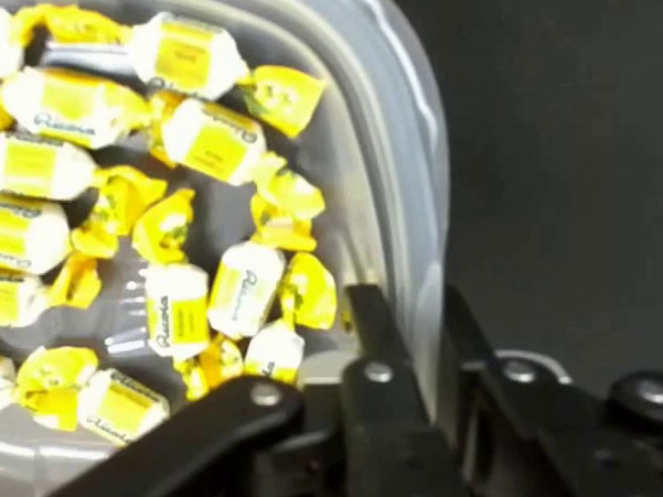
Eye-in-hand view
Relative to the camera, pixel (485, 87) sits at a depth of 0.189 m.
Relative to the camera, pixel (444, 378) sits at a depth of 0.152 m.
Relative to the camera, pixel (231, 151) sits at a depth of 0.173 m.
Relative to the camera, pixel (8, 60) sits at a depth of 0.164 m.
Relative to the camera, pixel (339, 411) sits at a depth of 0.126 m.
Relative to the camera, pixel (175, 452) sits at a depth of 0.104 m.
